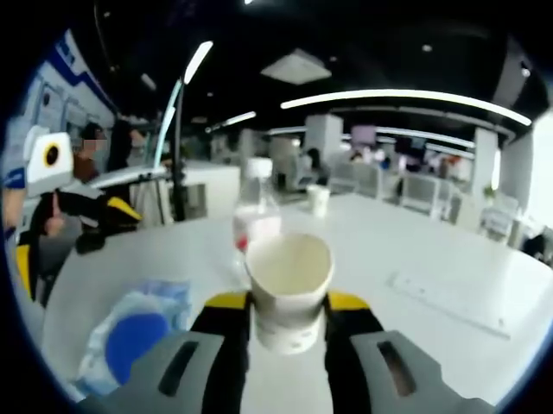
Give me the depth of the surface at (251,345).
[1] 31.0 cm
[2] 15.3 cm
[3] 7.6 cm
2
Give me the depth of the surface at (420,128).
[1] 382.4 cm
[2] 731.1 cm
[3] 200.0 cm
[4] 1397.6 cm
1
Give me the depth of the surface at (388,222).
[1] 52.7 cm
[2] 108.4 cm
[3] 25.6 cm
1
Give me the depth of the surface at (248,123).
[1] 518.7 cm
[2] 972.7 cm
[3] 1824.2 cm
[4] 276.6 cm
1
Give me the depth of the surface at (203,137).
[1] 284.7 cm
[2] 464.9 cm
2
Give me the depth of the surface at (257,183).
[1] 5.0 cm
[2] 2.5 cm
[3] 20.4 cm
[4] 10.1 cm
3
